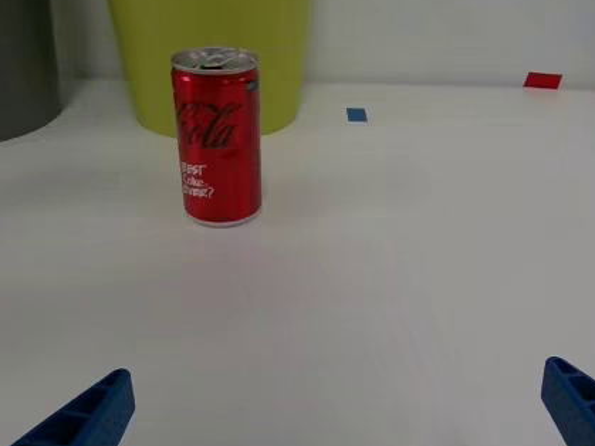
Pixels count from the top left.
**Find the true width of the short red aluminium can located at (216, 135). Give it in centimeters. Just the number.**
5.1

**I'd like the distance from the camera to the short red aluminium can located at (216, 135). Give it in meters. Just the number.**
0.330

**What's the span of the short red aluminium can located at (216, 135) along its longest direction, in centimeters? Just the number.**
11.0

